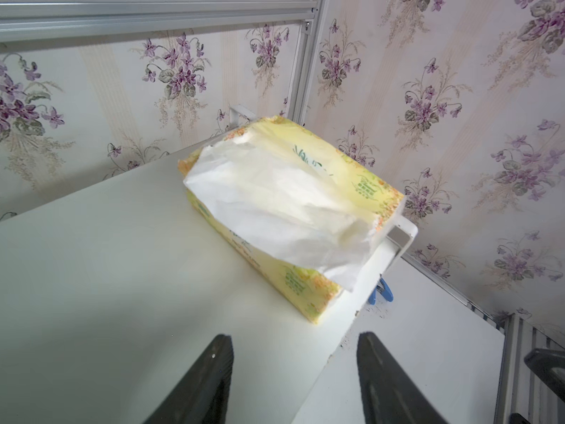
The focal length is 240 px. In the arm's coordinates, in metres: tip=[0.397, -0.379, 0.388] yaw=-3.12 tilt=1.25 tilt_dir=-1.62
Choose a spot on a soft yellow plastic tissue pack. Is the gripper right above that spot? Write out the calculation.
Soft yellow plastic tissue pack: at (293, 209)
Where the gripper would land: (281, 370)
Gap right in the picture ≈ -0.004 m
Gap up in the picture ≈ 0.059 m
Picture right, in the arm's axes = (cos(yaw), sin(yaw)) = (cos(-3.12), sin(-3.12)) = (-1.000, -0.022)
Picture up, in the arm's axes = (-sin(yaw), cos(yaw)) = (0.022, -1.000)
Move = gap right × picture right + gap up × picture up = -0.004 × (-1.000, -0.022) + 0.059 × (0.022, -1.000) = (0.005, -0.059) m
Target = tip + move = (0.397, -0.379) + (0.005, -0.059) = (0.402, -0.438) m
Length of the move = √(0.005² + (-0.059)²) = 0.059 m
Lined up (within 0.02 m)? 0.059 ≥ 0.02, so no
